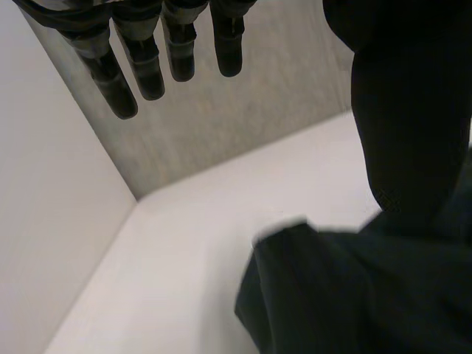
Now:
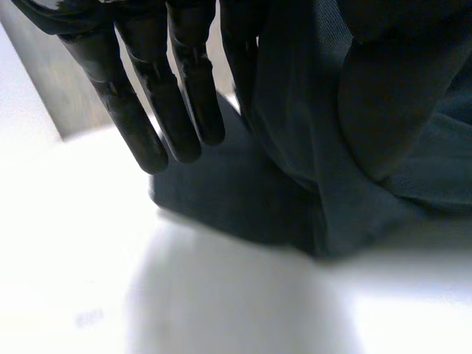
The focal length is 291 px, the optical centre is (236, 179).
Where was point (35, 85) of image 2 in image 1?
[111, 157]
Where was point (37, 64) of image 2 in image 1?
[111, 139]
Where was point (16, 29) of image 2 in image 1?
[93, 114]
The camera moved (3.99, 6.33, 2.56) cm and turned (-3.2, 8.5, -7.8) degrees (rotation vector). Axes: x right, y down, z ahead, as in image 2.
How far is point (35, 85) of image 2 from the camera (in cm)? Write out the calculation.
Match in image 1: (111, 157)
Lens distortion: small
With the camera's turn undone = (111, 157) rotated by (3.2, -8.5, 7.8) degrees = (61, 117)
Shift in y = 117 - 85 = 32 px
Pixels from centre = 117 - 179 = -62 px
Depth = (focal length * move down - pixels from centre * move ahead) / shift = (291 * 6.33 - (-62) * 2.56) / 32 = (1842.03 - (-158.72)) / 32 = 2000.75 / 32 = 62.5 cm
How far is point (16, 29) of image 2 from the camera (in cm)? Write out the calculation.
Match in image 1: (93, 114)
Lens distortion: small
With the camera's turn undone = (93, 114) rotated by (3.2, -8.5, 7.8) degrees = (45, 66)
Shift in y = 66 - 29 = 37 px
Pixels from centre = 66 - 179 = -113 px
Depth = (focal length * move down - pixels from centre * move ahead) / shift = (291 * 6.33 - (-113) * 2.56) / 37 = (1842.03 - (-289.28)) / 37 = 2131.31 / 37 = 57.6 cm
